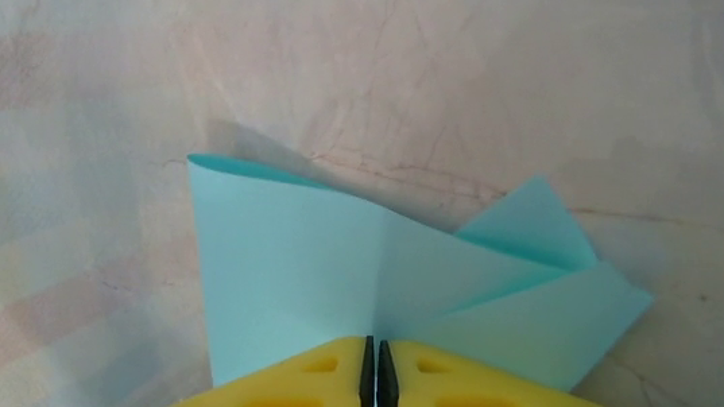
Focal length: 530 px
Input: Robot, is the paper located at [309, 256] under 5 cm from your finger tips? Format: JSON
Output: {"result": true}
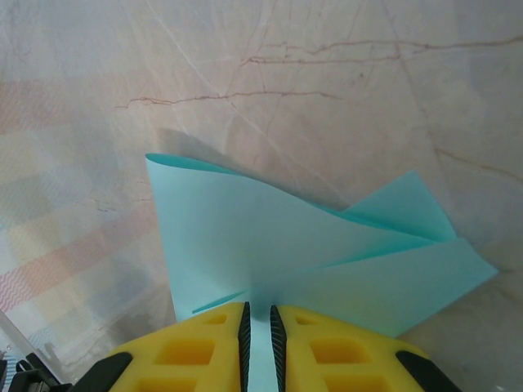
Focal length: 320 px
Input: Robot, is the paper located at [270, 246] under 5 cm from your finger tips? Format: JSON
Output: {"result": true}
